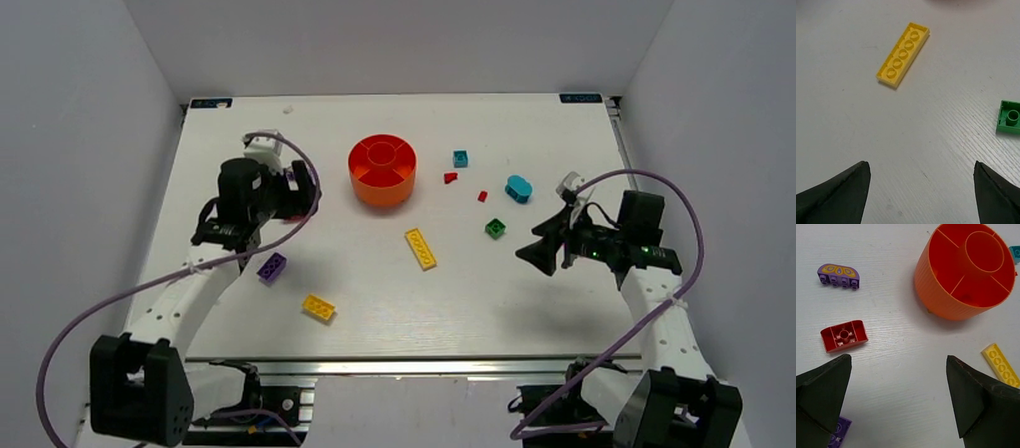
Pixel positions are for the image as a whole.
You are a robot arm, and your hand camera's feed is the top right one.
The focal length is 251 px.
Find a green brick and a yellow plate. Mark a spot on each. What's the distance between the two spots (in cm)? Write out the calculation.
Green brick: pixel (1013, 117), depth ≈ 29.1 cm
Yellow plate: pixel (903, 54), depth ≈ 34.6 cm
Gap across the image ≈ 16.3 cm
Depth gap = 34.6 - 29.1 = 5.5 cm
Straight-line distance = sqrt(gap across the image^2 + depth gap^2) = sqrt(16.3^2 + 5.5^2) = 17.2 cm
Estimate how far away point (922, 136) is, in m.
0.313
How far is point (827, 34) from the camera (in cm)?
39.0
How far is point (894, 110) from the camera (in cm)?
33.0
